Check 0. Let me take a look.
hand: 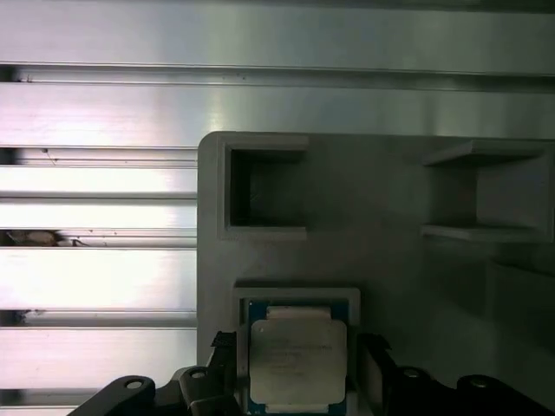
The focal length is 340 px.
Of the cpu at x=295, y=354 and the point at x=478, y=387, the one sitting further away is the cpu at x=295, y=354.
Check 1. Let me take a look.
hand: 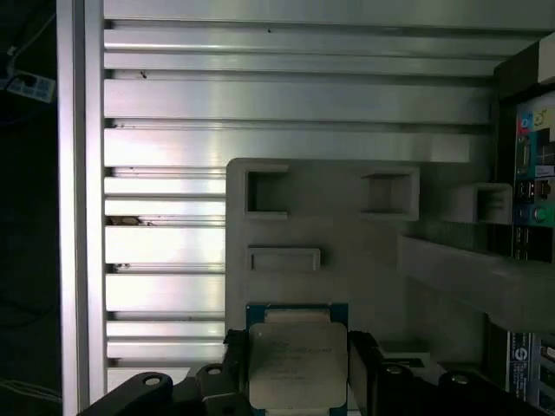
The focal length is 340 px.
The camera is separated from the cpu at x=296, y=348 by 14 centimeters.
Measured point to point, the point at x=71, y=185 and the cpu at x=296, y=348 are 23 centimeters apart.
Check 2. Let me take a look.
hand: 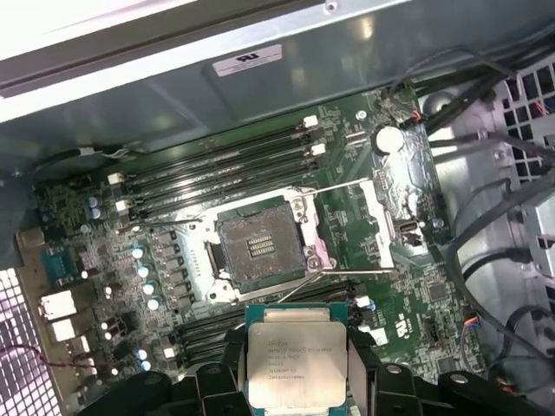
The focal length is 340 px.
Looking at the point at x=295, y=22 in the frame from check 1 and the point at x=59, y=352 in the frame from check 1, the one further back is the point at x=59, y=352 in the frame from check 1.
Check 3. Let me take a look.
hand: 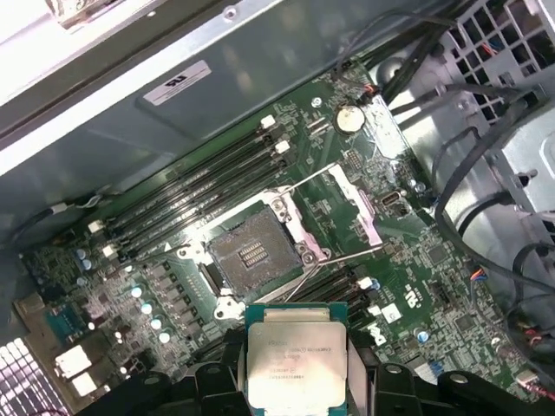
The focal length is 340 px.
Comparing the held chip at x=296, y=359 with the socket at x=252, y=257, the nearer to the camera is the held chip.
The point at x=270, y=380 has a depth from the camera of 14 centimeters.
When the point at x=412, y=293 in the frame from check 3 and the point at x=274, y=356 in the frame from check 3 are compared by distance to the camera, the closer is the point at x=274, y=356 in the frame from check 3.
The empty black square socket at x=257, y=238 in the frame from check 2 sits 26 centimeters from the camera.
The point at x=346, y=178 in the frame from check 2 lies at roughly 26 centimeters from the camera.
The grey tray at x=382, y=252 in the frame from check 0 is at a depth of 16 centimeters.
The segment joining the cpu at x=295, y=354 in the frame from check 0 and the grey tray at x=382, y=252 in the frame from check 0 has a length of 6 centimeters.
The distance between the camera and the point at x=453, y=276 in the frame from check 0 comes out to 17 centimeters.
